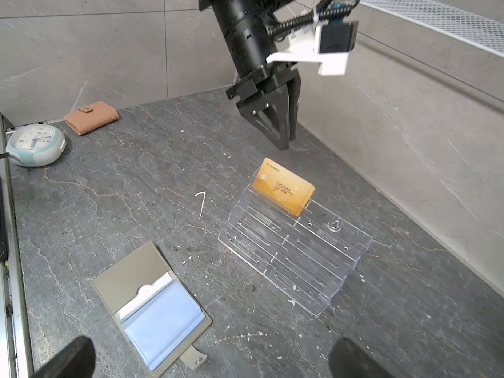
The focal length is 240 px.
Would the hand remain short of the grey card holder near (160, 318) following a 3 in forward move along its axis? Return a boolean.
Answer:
true
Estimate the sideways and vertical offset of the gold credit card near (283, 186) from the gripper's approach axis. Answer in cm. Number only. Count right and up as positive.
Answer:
(+10.8, -6.2)
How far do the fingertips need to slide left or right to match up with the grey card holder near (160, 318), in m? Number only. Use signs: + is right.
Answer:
-0.082
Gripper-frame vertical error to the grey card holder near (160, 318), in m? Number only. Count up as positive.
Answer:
-0.198
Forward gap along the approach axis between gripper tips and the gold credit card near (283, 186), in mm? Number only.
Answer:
318
